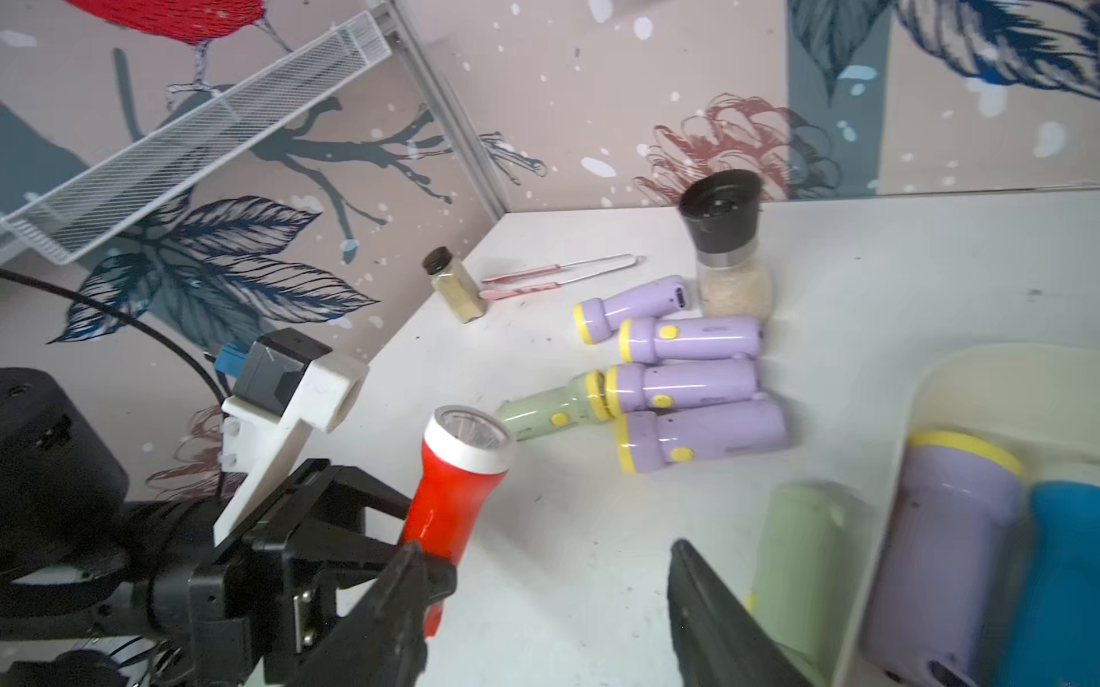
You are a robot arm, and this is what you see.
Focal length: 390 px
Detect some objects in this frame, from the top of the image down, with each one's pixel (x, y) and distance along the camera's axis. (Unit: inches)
- spice jar: [719, 211]; 12.3 in
- spice jar: [449, 277]; 21.3 in
- purple flashlight: [596, 319]; 16.4 in
- purple flashlight: [644, 340]; 14.4 in
- purple flashlight: [629, 387]; 13.2 in
- purple flashlight: [647, 441]; 11.7 in
- purple flashlight: [959, 494]; 7.9 in

